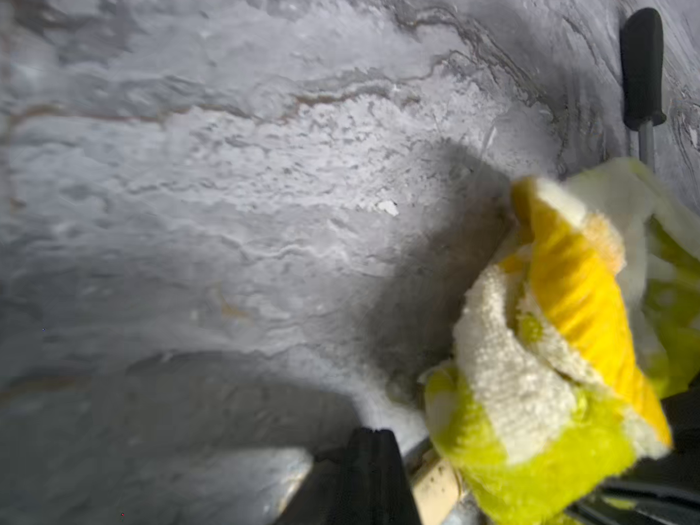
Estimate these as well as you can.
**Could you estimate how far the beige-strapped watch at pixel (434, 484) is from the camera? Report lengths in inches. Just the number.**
3.9

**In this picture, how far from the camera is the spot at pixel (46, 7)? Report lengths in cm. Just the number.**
7.0

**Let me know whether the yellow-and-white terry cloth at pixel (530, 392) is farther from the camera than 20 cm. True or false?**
false

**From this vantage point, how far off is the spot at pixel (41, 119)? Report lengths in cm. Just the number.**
6.9

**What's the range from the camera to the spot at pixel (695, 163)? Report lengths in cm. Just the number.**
24.4

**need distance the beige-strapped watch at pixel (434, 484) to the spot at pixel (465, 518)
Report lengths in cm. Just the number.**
2.3

